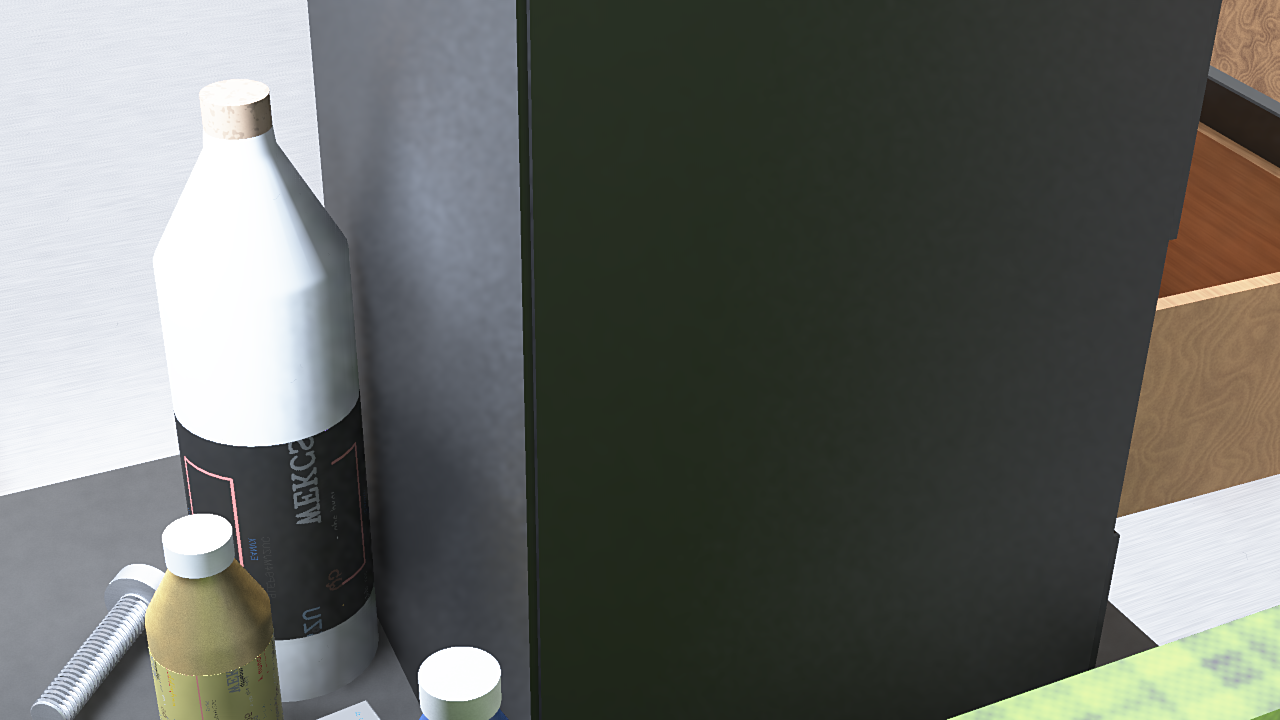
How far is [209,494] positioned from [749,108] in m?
0.371

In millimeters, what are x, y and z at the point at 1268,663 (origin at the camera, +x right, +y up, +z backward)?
(102, -49, -292)

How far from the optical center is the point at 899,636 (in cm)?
76.7

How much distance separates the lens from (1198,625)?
212.1 centimetres

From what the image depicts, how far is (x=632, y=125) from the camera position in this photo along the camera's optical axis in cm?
59.0

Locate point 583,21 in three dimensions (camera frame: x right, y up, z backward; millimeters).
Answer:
(-18, 107, -564)

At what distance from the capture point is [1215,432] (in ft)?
2.632

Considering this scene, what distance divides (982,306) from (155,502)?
55.7cm

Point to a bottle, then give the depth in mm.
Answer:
[211, 630], 786 mm

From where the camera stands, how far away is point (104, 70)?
3544 millimetres

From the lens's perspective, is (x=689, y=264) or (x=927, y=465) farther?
(x=927, y=465)

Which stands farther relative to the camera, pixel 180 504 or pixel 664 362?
pixel 180 504

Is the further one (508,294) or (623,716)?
(623,716)

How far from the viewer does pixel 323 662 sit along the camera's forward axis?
898mm

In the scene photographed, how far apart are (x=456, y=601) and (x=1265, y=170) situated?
440mm

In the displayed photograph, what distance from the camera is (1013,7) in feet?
2.064

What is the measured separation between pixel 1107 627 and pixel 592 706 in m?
0.369

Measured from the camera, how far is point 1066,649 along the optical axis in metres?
0.818
